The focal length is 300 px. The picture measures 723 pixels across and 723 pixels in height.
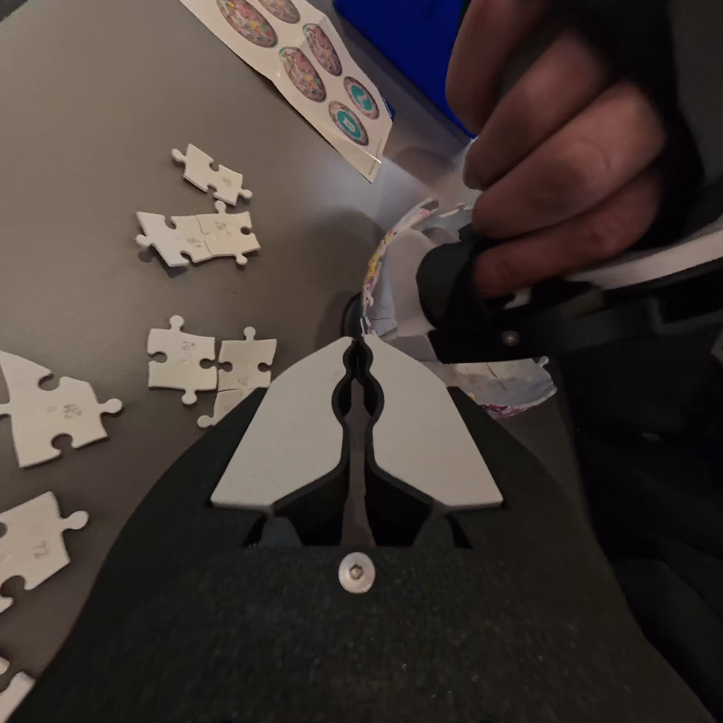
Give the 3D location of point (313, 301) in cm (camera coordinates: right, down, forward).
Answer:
(-3.2, -4.0, 19.9)

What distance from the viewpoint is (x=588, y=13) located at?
0.068m

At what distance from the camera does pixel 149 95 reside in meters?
0.168

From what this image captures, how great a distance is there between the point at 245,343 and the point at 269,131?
0.165 meters

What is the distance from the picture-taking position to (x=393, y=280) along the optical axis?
14.3 cm

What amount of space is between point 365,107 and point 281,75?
0.106 meters

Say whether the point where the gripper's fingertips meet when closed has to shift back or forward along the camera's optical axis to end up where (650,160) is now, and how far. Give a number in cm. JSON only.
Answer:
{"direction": "back", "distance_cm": 7.0}

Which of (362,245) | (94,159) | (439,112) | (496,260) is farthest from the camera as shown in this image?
(439,112)

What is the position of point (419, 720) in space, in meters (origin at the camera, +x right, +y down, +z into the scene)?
(0.007, 0.043, 0.036)

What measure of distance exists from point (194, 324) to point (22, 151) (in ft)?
0.308

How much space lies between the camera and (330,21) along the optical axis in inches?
11.86

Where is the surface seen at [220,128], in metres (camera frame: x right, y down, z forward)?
(-0.089, -0.147, 0.192)

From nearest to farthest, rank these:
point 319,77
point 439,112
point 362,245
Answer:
1. point 362,245
2. point 319,77
3. point 439,112

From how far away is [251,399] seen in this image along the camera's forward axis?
9.0 centimetres

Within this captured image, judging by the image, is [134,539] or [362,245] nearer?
[134,539]

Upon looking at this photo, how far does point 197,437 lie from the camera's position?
138mm

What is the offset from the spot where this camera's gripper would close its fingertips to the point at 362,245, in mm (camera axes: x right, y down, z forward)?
(2, -84, 103)

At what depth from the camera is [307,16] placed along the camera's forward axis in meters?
0.283

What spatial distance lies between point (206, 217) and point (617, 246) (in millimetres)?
183

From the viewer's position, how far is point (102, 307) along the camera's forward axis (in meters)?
0.129

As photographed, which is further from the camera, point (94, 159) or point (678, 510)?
point (678, 510)

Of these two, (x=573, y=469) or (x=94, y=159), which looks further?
(x=573, y=469)

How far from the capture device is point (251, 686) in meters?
0.038

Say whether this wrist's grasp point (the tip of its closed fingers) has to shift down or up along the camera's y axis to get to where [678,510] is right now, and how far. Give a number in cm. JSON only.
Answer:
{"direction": "down", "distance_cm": 15.7}

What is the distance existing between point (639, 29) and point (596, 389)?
431 mm

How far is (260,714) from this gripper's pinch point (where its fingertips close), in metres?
0.119

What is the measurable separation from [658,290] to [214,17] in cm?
31.9
